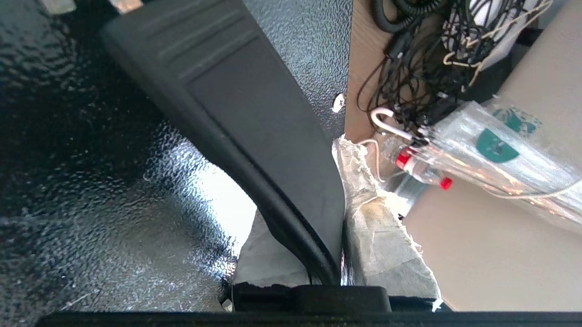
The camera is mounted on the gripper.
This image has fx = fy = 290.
What's the depth to pixel [512, 145]? Use a full sentence.
=> Pixel [512, 145] has a depth from the camera of 599mm.
Pixel [533, 175] closer than pixel [388, 118]?
=> yes
Q: distance between pixel [535, 274] and pixel [481, 202]? Use a full sentence.
=> Pixel [481, 202] lies at a distance from pixel [535, 274] of about 192mm.
Give me the range from the camera to pixel [481, 202]. Use a full sentence.
=> The camera depth at pixel [481, 202] is 764mm.
